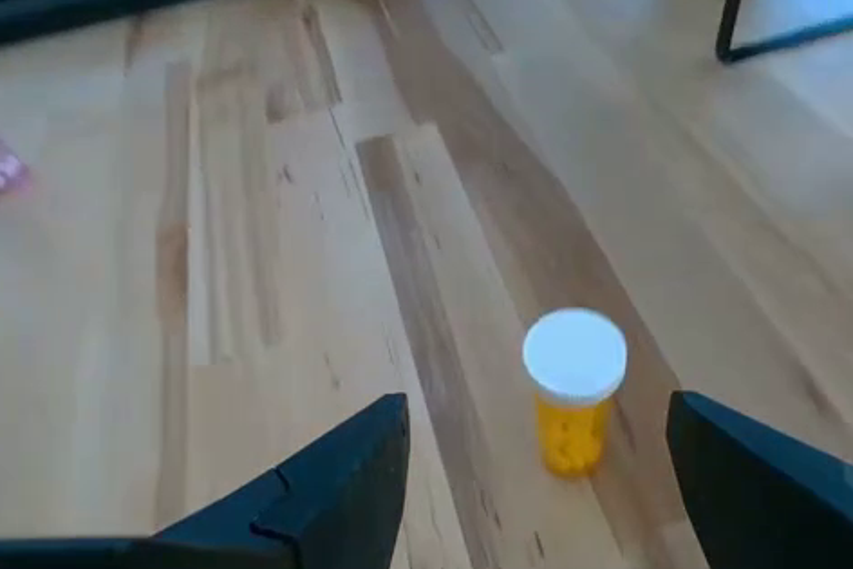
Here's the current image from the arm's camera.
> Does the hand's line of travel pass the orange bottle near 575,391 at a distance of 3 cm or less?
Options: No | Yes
Yes
